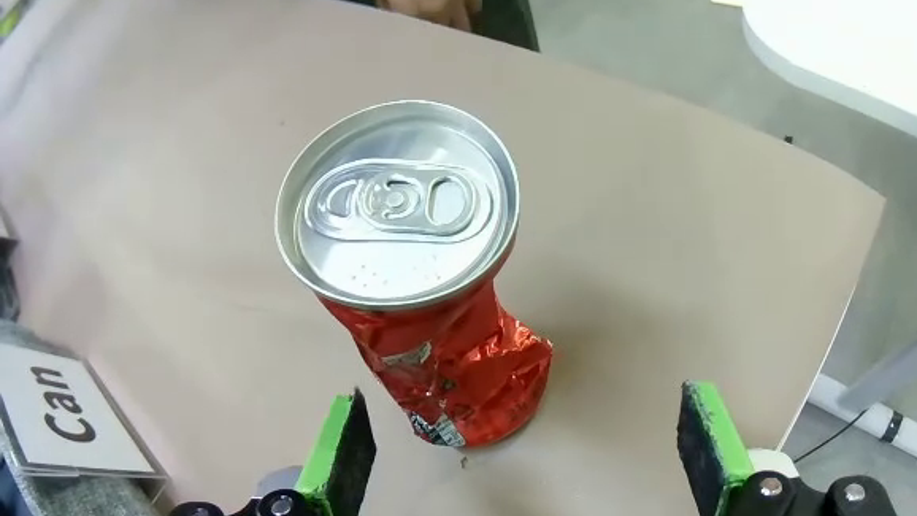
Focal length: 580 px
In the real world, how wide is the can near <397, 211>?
It's about 0.046 m across.
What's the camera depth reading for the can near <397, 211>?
The depth is 0.115 m.
